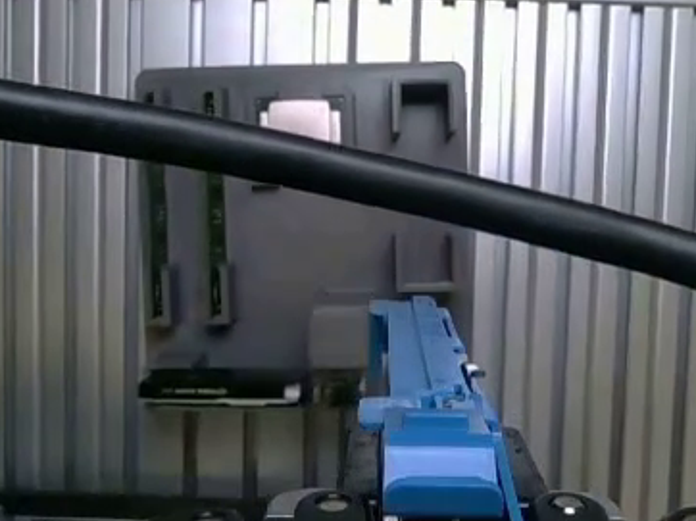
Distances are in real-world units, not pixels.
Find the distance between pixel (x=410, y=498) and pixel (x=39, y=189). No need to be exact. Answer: approx. 44 centimeters
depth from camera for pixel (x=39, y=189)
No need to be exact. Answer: approx. 49 centimeters
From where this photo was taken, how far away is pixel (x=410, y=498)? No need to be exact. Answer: approx. 11 centimeters
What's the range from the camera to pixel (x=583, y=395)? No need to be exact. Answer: approx. 49 centimeters
